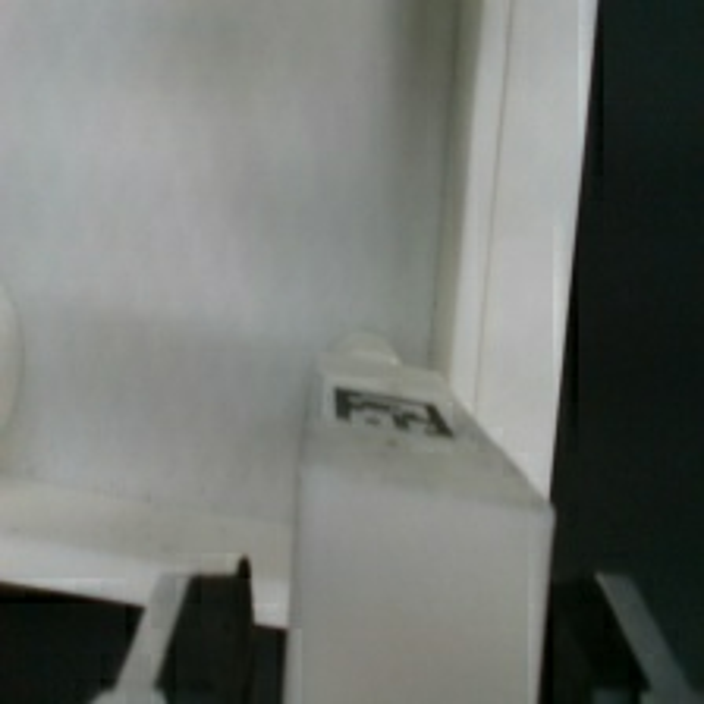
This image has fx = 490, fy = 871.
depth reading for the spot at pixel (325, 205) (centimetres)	14.4
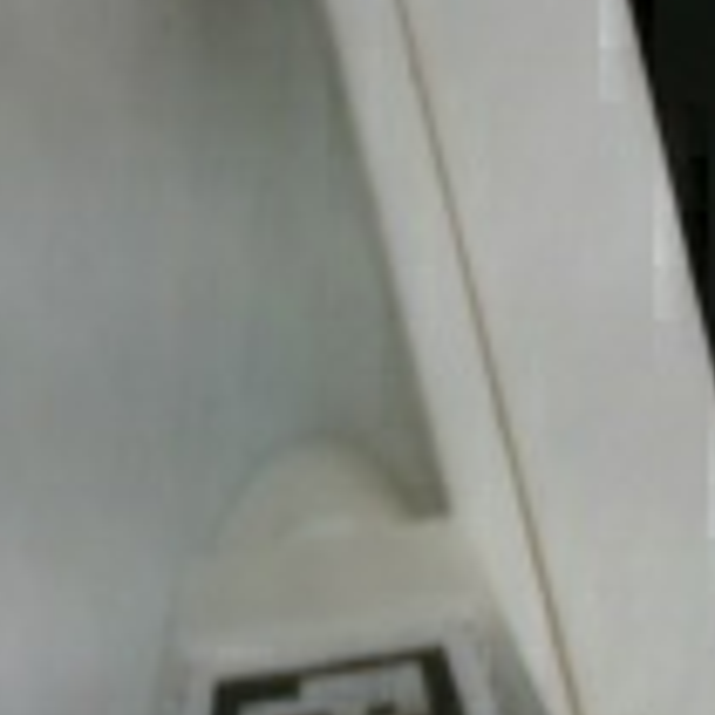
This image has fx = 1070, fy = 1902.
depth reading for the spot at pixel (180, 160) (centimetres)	13.7
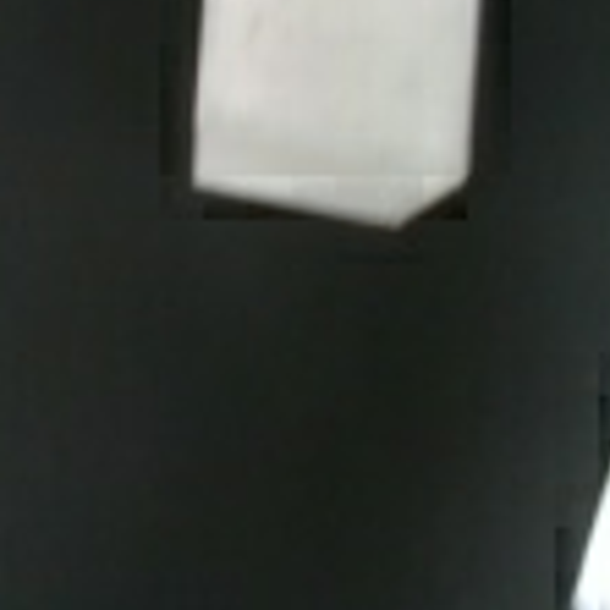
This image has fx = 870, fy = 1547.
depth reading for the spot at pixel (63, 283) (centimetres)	12.1
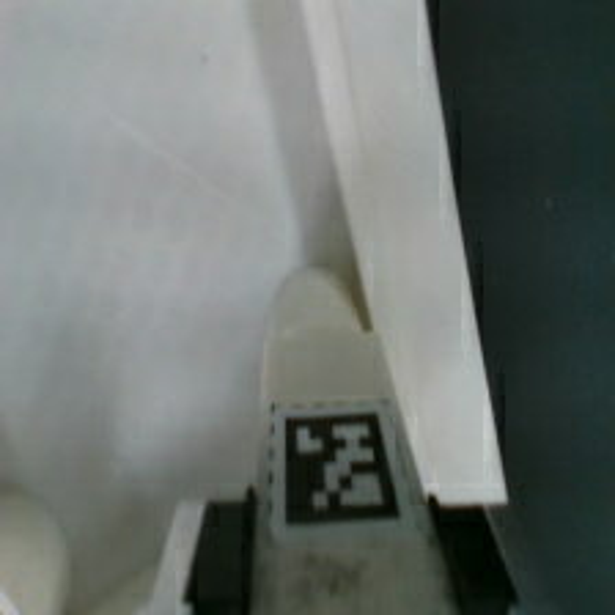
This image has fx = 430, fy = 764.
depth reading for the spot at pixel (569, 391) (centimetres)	16.1
